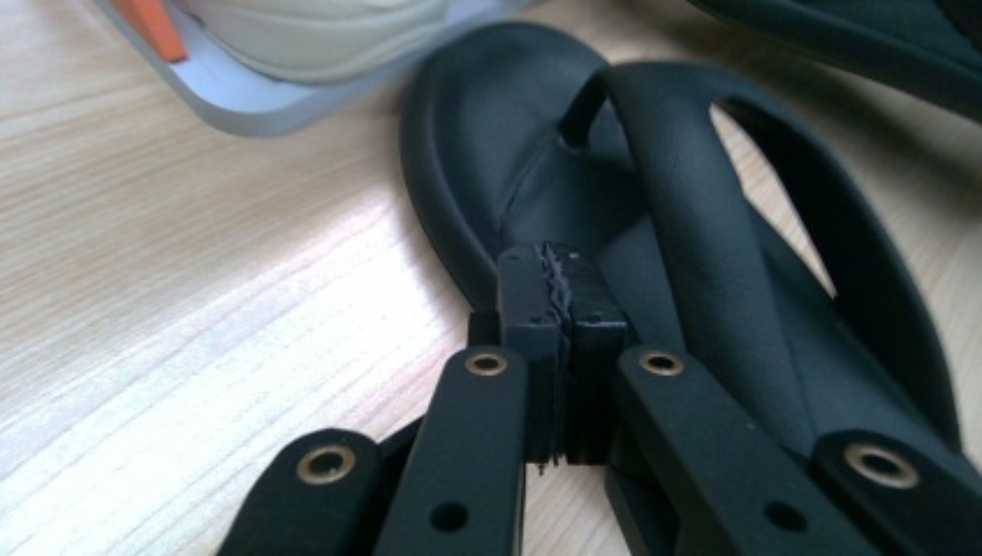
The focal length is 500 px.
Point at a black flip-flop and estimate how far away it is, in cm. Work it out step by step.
Location: (540, 163)
Edge pixels: (406, 105), (937, 342)
Span in the image = √((937 − 406)² + (342 − 105)²) = 581 px
Actual span ≈ 19.1 cm
Distance from the camera = focal length × actual span ÷ span in the image = 500 × 19.1 ÷ 581 = 16.4 cm
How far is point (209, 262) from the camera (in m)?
0.147
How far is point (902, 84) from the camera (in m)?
0.218
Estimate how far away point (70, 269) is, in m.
0.136
